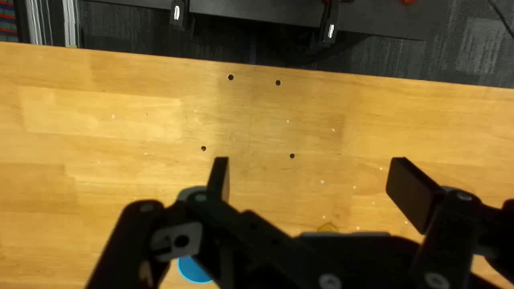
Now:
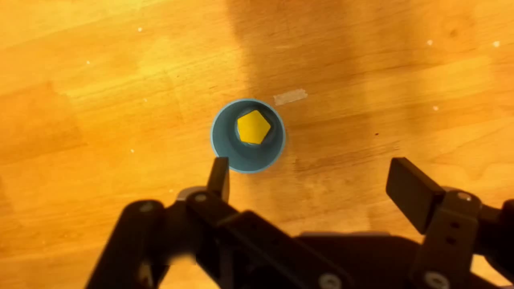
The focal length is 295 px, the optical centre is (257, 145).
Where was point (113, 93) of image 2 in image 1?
[112, 187]
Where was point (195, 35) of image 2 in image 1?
[184, 169]
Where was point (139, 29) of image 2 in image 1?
[145, 153]
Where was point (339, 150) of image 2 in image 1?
hidden
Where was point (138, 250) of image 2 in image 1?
on the gripper
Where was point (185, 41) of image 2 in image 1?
[176, 170]
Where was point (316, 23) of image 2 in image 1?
[265, 186]
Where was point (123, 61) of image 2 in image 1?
[126, 169]
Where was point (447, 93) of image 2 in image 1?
hidden
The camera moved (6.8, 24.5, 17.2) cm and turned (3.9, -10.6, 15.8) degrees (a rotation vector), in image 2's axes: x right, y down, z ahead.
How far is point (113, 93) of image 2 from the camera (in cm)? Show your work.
Match in image 1: (112, 187)
Lens distortion: small
Corrected for the turn = (112, 187) rotated by (-3.9, 10.6, -15.8) degrees = (191, 233)
Parallax in y = 233 - 93 = 140 px
Pixels from centre = 233 - 145 = 88 px
Depth = (focal length * move down - pixels from centre * move ahead) / parallax = (295 * 24.5 - 88 * 17.2) / 140 = (7227.5 - 1513.6) / 140 = 5713.9 / 140 = 40.8 cm
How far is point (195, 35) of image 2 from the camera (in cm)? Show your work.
Match in image 1: (184, 169)
Lens distortion: small
Corrected for the turn = (184, 169) rotated by (-3.9, 10.6, -15.8) degrees = (251, 200)
Parallax in y = 200 - 35 = 165 px
Pixels from centre = 200 - 145 = 55 px
Depth = (focal length * move down - pixels from centre * move ahead) / parallax = (295 * 24.5 - 55 * 17.2) / 165 = (7227.5 - 946) / 165 = 6281.5 / 165 = 38.1 cm
